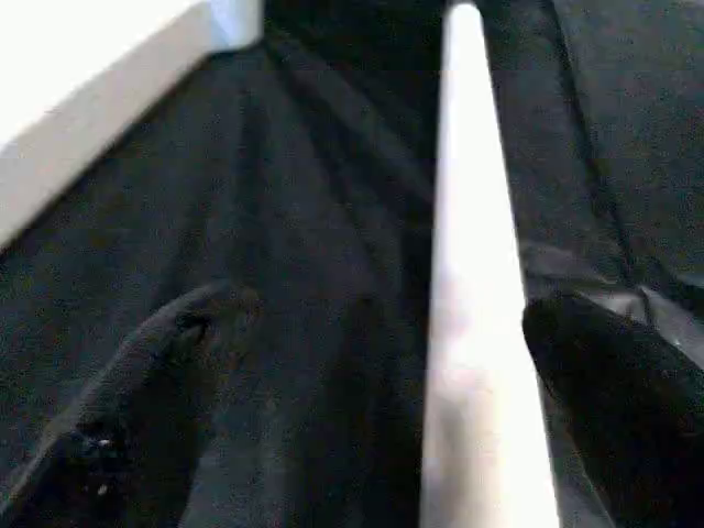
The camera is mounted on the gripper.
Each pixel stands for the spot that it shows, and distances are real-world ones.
Please estimate how far point 414,271 lies from point 69,453. Reply in plain English.
roughly 13.9 centimeters
Determine whether point 69,453 is positioned farther from the camera than point 414,271.
Nope
For this image, determine the depth of point 79,507. Reply in plain English.
That's 5.1 centimeters.
Which is the far one, point 663,322 or point 31,510? Reply in plain English.
Point 663,322 is further away.
From where this photo was taken, how far away is point 100,421? Reply in plain English.
Roughly 5.7 centimeters.
what is distance of point 127,372 to the camera
Reply in plain English.
About 6.4 centimeters.
